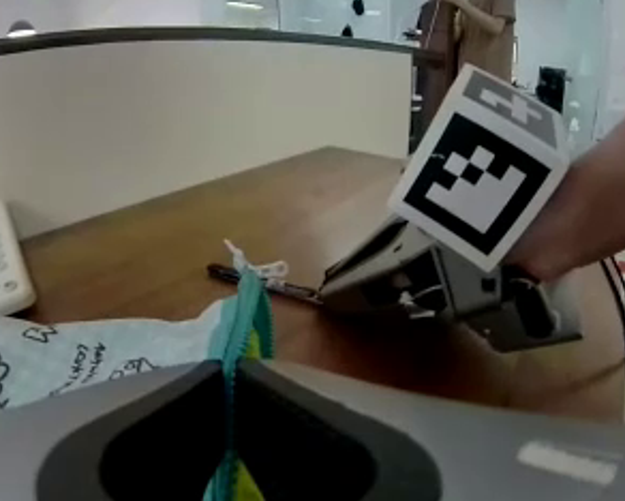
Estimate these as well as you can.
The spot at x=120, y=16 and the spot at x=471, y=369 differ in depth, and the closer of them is the spot at x=471, y=369.
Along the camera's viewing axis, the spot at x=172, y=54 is 41 cm out.
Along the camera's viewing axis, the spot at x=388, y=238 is 28 cm out.
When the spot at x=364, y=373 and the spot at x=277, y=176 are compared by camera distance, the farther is the spot at x=277, y=176.
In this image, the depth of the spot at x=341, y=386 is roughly 9 cm.
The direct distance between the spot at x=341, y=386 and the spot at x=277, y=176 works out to 53 cm.
